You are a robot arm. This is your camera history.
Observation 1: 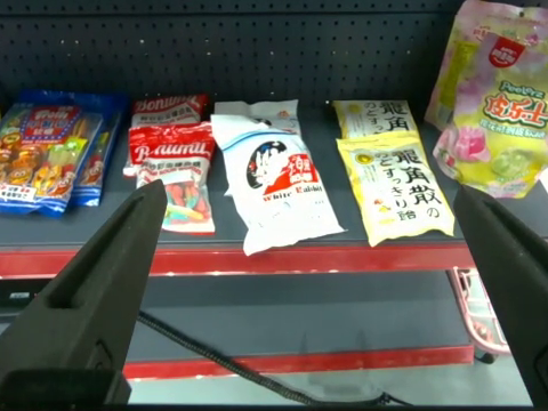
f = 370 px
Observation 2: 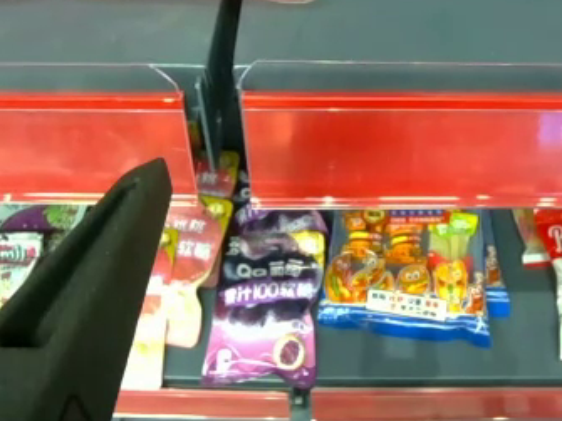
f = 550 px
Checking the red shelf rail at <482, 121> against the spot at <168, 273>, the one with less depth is the red shelf rail at <482, 121>.
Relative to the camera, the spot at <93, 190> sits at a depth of 19.5 cm.
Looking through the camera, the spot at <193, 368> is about 53.7 cm away.
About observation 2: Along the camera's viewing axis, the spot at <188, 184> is 18.8 cm out.
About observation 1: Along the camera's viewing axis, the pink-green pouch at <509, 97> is 46.3 cm out.
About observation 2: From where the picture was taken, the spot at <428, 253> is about 52.3 cm away.
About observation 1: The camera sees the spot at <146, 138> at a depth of 56.3 cm.
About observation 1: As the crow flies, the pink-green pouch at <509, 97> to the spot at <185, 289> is 70.4 cm.
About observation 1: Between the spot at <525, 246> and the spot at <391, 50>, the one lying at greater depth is the spot at <391, 50>.
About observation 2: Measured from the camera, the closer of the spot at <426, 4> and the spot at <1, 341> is the spot at <1, 341>.
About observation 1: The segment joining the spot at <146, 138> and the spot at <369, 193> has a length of 33.5 cm.
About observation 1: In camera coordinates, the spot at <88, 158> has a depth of 55.6 cm.
